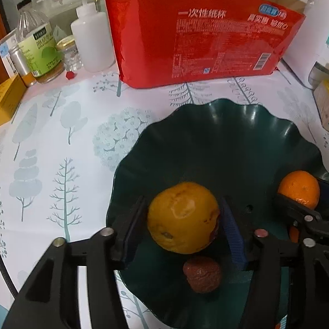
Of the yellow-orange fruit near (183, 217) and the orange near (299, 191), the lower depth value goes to the yellow-orange fruit.
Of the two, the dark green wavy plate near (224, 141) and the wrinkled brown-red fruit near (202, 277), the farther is the dark green wavy plate.
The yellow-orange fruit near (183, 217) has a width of 41 mm.
